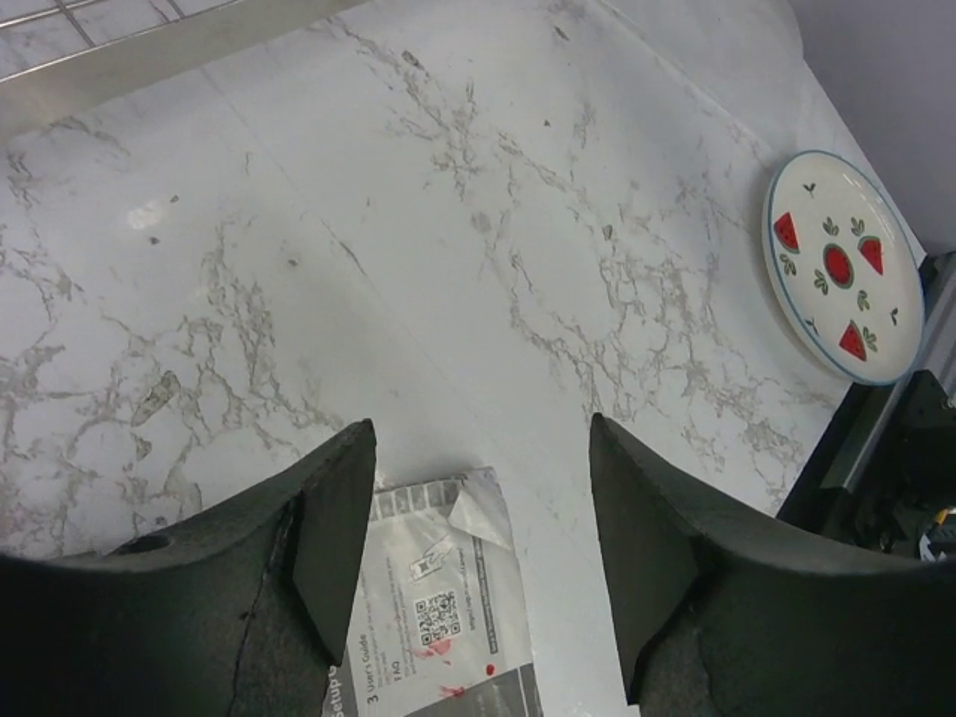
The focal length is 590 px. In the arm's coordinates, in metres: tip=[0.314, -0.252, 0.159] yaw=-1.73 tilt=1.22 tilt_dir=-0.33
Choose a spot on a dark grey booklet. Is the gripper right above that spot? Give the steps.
Dark grey booklet: at (441, 598)
Where the gripper would land: (349, 483)
Error right in the picture ≈ 0.045 m
Error up in the picture ≈ -0.052 m
Picture right, in the arm's axes = (cos(yaw), sin(yaw)) = (cos(-1.73), sin(-1.73)) = (-0.159, -0.987)
Picture up, in the arm's axes = (-sin(yaw), cos(yaw)) = (0.987, -0.159)
Move = error right × picture right + error up × picture up = 0.045 × (-0.159, -0.987) + (-0.052) × (0.987, -0.159) = (-0.058, -0.036) m
Target = tip + move = (0.314, -0.252) + (-0.058, -0.036) = (0.256, -0.288) m
Distance to move = √((-0.058)² + (-0.036)²) = 0.068 m
Lined up (within 0.02 m)? 0.068 ≥ 0.02, so no
